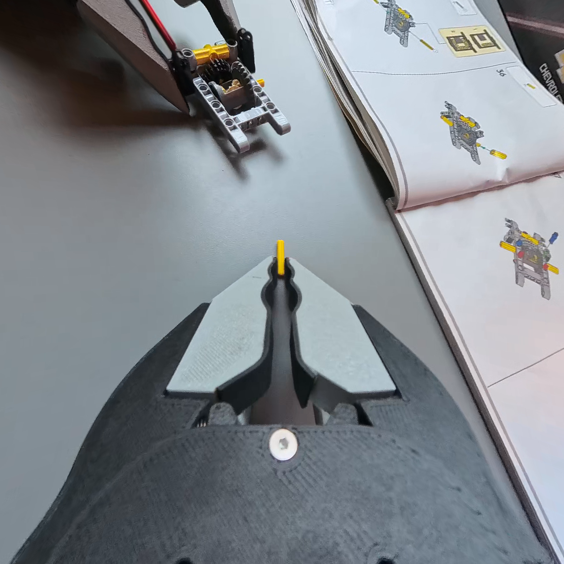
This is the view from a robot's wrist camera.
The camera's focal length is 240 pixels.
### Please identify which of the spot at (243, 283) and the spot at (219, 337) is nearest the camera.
the spot at (219, 337)

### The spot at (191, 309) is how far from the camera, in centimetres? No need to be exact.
around 14cm

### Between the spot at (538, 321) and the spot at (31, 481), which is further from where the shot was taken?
the spot at (538, 321)

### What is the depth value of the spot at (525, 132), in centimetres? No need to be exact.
around 20cm

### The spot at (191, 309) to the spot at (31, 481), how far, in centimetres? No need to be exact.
around 10cm

